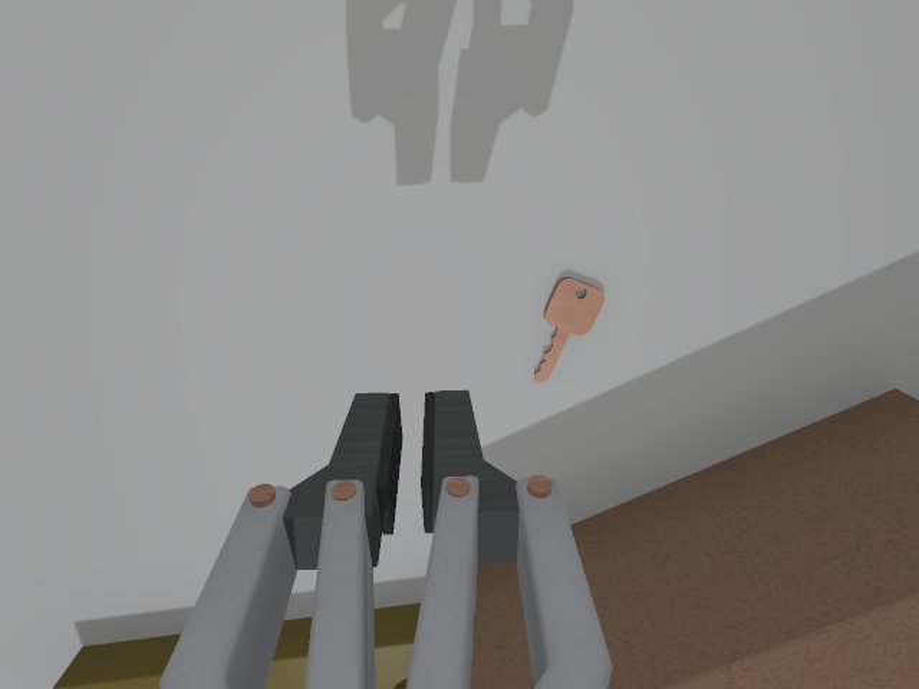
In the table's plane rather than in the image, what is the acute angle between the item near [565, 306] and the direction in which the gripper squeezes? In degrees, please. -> 67 degrees.
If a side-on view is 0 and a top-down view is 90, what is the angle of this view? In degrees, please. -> 70 degrees.
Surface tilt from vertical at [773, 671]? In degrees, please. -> 90 degrees.
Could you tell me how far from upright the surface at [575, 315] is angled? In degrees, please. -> 90 degrees.
